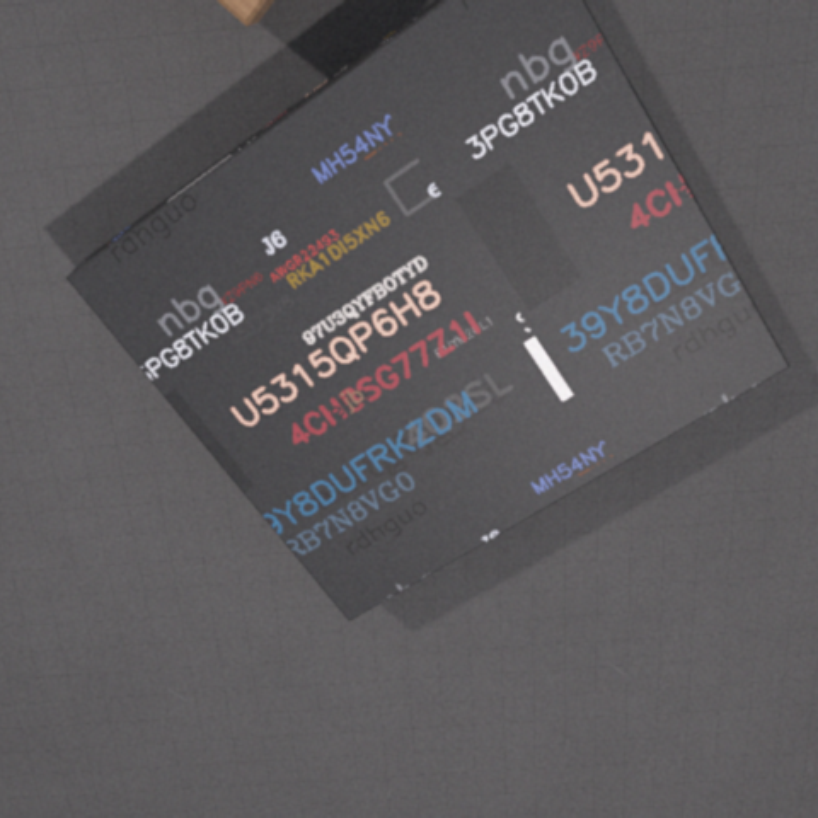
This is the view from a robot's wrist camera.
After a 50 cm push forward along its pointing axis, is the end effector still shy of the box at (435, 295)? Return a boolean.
false

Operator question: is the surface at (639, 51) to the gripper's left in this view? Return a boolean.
false

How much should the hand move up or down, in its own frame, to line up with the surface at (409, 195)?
up: 0.5 cm

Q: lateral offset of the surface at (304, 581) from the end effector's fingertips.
left: 2.8 cm

